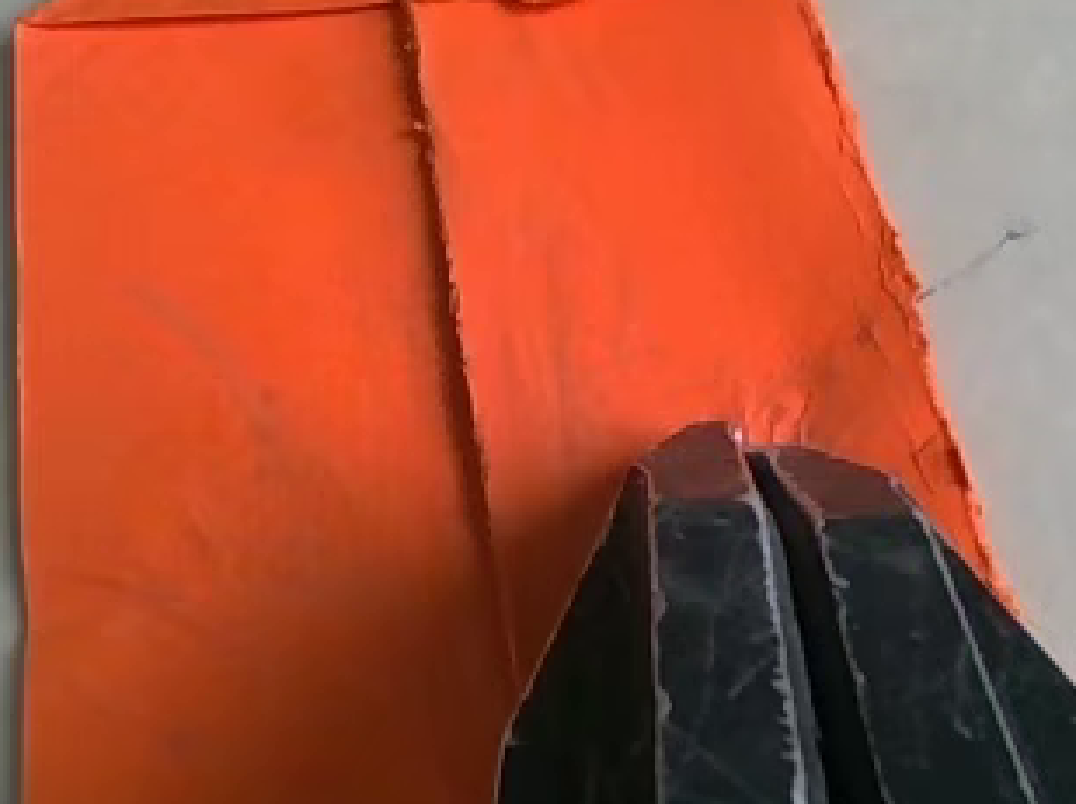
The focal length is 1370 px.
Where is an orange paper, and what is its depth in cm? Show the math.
Position in the image: (443, 182)
Edge pixels: (21, 356), (838, 89)
Size in pixels = sqrt((838 - 21)^2 + (356 - 89)^2) = 860 px
True size ≈ 7.4 cm
Distance from the camera = focal length * true size / size in pixels = 1370 * 7.4 / 860 = 11.8 cm
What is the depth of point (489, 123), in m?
0.121
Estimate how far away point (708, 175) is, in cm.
12.0
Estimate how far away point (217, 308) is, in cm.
11.3
